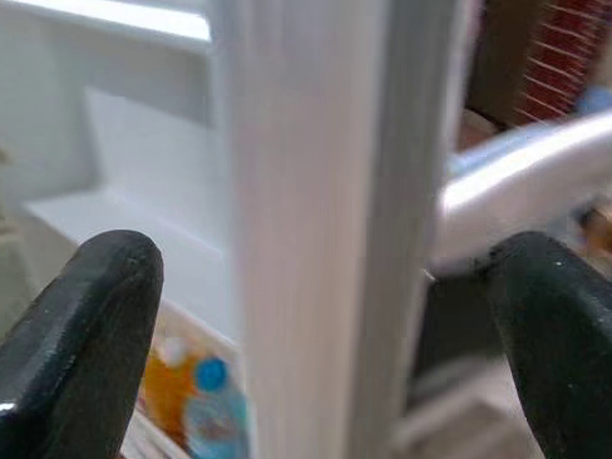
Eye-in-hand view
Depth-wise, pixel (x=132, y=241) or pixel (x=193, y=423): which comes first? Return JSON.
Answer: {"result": "pixel (x=132, y=241)"}
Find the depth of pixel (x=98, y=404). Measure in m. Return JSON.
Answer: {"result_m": 0.070}
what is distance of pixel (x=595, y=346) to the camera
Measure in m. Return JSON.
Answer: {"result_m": 0.072}
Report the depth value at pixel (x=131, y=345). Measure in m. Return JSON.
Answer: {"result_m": 0.083}
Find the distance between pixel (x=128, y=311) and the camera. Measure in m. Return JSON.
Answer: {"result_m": 0.081}
